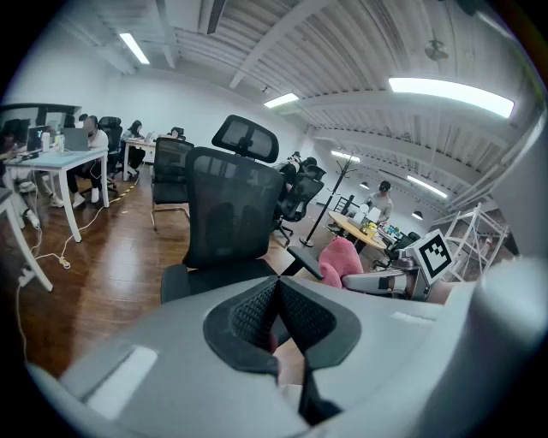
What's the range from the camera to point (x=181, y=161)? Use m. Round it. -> 1.28 metres
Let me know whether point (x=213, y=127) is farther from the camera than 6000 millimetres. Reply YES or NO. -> NO
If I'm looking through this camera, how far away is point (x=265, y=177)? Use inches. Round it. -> 25 inches
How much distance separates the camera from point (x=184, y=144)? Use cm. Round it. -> 123 centimetres
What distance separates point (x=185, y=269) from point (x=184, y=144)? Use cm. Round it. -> 158 centimetres
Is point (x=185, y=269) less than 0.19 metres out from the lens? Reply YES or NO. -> NO
